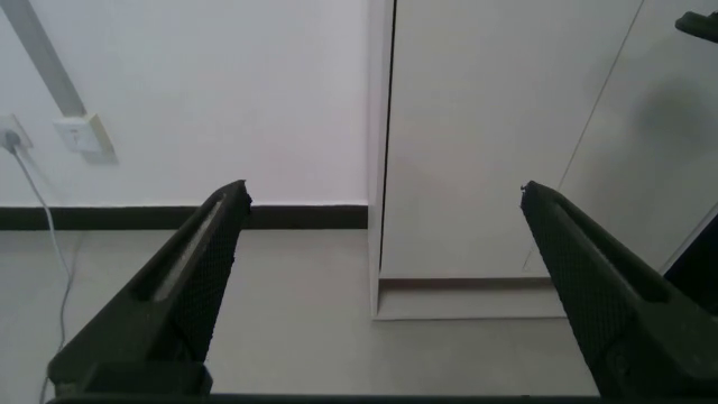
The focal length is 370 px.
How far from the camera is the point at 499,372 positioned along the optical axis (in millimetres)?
557

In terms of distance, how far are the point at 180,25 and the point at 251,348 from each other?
508mm

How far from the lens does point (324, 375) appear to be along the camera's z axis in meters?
0.549

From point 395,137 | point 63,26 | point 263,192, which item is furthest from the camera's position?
point 263,192

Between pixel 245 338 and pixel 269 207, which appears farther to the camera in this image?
pixel 269 207

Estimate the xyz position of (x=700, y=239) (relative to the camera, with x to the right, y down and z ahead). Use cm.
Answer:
(47.2, 4.4, 49.2)

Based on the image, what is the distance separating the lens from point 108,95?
0.594m

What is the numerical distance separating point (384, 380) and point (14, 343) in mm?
599

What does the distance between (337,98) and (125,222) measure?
50.5cm

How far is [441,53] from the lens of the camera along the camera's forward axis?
0.343 metres

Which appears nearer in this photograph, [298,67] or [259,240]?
[298,67]

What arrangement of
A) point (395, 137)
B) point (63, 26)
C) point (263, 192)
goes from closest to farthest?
point (395, 137) < point (63, 26) < point (263, 192)

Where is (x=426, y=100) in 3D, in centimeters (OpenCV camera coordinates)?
(7.1, -10.9, 37.2)

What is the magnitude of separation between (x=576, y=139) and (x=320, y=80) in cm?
38.0

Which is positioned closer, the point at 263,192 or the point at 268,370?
the point at 268,370

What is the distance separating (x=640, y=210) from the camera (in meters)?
0.473

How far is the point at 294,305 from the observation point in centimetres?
63.8

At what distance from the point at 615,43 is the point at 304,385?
1.860ft

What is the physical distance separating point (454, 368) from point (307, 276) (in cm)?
29.8

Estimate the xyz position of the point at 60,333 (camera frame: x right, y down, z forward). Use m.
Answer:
(-0.493, 0.210, 0.595)

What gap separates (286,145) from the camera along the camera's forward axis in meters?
0.658

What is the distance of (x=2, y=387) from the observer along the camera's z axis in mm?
534

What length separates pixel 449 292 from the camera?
646 mm
